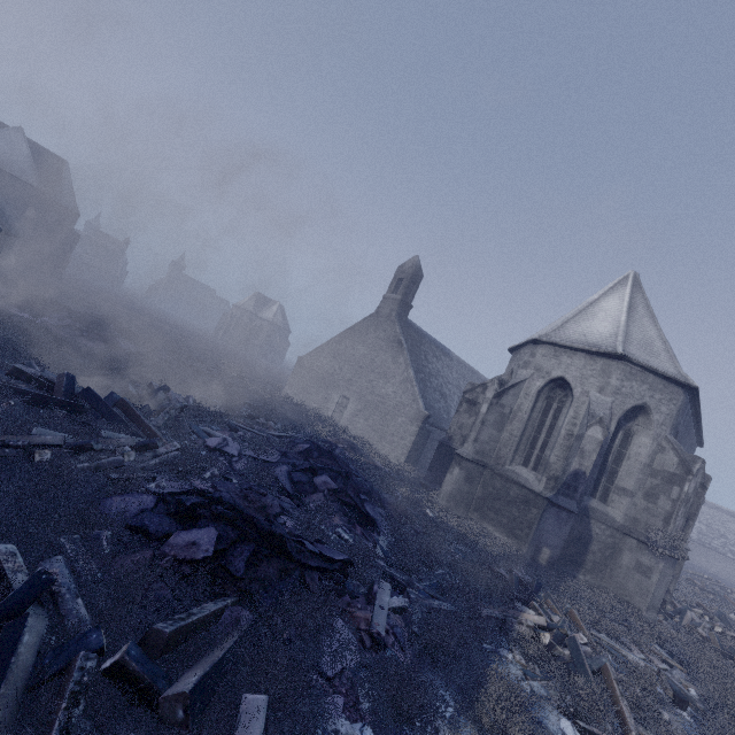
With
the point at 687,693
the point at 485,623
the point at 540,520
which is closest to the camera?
the point at 485,623

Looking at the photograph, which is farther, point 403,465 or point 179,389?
point 403,465

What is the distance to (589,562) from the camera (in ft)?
39.4

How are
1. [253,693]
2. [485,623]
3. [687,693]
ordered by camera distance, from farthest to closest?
1. [687,693]
2. [485,623]
3. [253,693]

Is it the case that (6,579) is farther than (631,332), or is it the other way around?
(631,332)

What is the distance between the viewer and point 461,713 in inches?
162

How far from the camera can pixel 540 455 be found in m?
13.3

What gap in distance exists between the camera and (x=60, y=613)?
3.05 metres

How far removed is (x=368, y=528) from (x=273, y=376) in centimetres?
3722

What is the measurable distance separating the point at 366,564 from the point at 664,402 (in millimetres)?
11846

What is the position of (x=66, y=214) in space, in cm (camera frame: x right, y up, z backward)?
(-3271, 1664, -3988)

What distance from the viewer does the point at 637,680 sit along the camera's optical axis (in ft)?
22.7

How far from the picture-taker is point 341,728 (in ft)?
11.3

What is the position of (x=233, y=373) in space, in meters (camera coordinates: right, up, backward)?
(-9.61, -0.45, -26.39)

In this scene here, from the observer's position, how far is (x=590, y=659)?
248 inches

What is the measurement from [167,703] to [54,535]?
228cm

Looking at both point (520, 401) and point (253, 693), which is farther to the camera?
point (520, 401)

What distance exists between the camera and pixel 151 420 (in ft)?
29.4

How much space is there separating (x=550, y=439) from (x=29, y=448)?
1393cm

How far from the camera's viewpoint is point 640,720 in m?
5.41

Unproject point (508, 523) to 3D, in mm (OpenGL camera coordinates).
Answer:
(4914, -5435, -12836)

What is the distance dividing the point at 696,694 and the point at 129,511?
37.0ft

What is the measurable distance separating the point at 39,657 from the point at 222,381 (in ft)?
58.5
